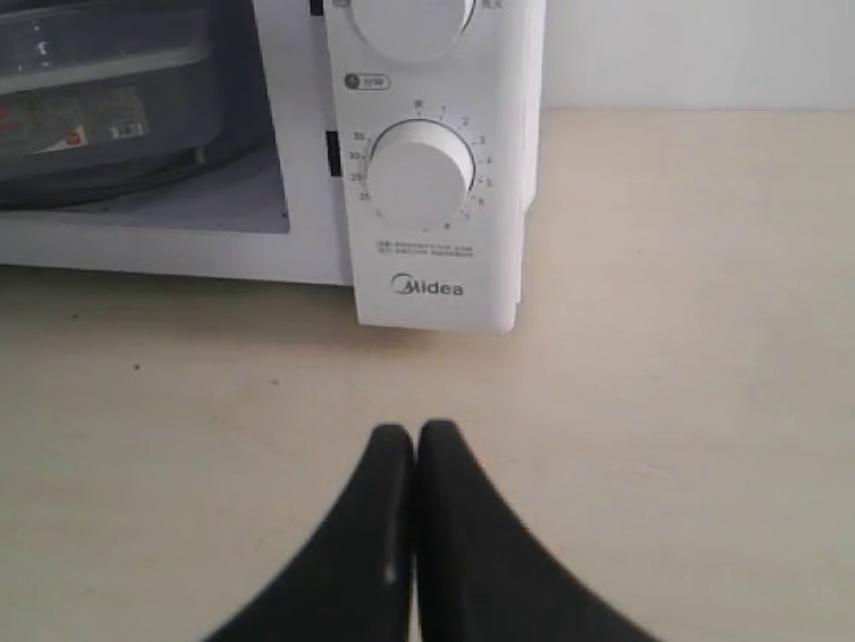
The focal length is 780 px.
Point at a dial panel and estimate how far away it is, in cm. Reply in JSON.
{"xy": [428, 160], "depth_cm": 32.4}
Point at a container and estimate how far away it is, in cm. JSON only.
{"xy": [62, 89], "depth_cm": 43.1}
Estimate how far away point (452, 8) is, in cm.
28.7
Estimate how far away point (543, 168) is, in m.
0.579
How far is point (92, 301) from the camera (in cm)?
46.4
